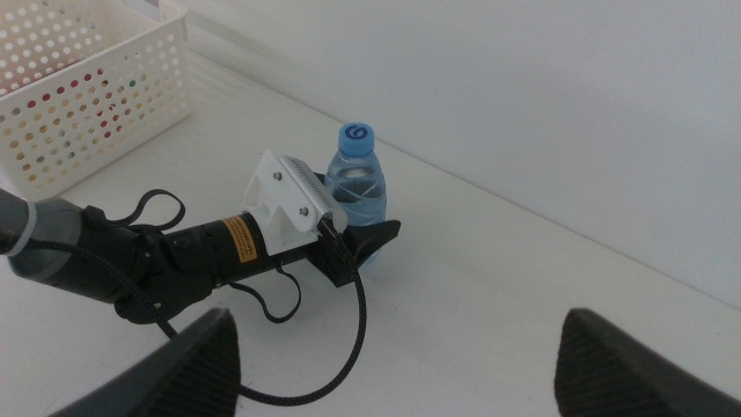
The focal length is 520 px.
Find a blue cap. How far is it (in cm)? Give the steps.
Pixel: (356, 145)
Endpoints: (339, 140), (373, 140)
Apparent span = 373 - 339 = 34 px
Actual span ≈ 2.8 cm
Distance = focal length · actual span / apparent span = 520 · 2.8 / 34 = 42.8 cm
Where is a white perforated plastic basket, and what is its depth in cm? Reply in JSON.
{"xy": [96, 92], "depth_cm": 55.5}
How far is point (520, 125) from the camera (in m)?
0.57
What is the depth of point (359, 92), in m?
0.67
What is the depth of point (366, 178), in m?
0.45
